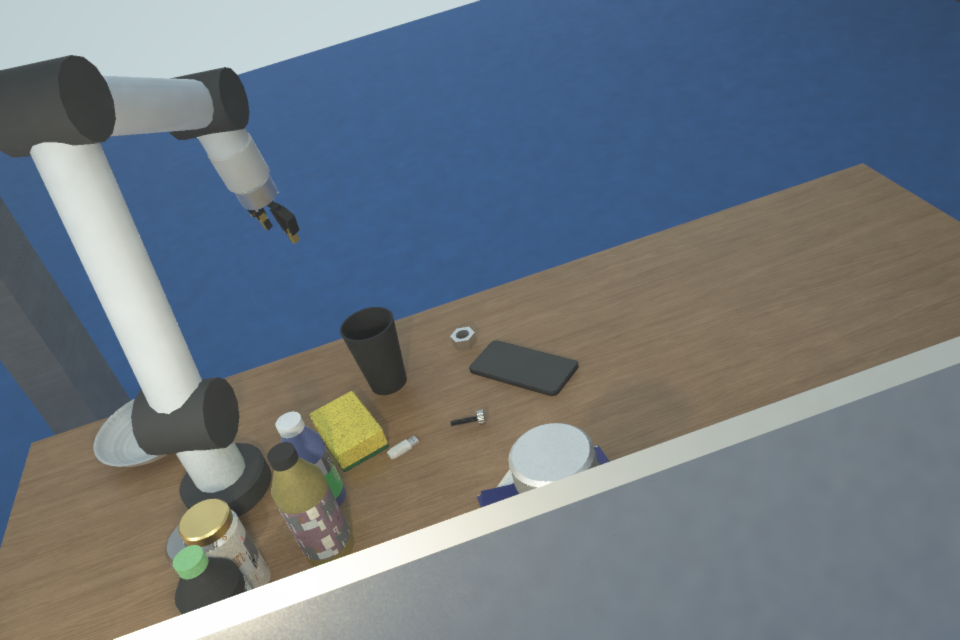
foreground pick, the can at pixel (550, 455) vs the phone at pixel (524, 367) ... The can.
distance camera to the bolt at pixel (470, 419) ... 106 cm.
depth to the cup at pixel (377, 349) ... 110 cm.
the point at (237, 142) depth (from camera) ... 117 cm.
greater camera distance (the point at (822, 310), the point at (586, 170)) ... The point at (586, 170).
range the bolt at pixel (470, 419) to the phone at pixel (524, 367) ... 12 cm.
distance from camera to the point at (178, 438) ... 95 cm.
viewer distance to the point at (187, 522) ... 87 cm.
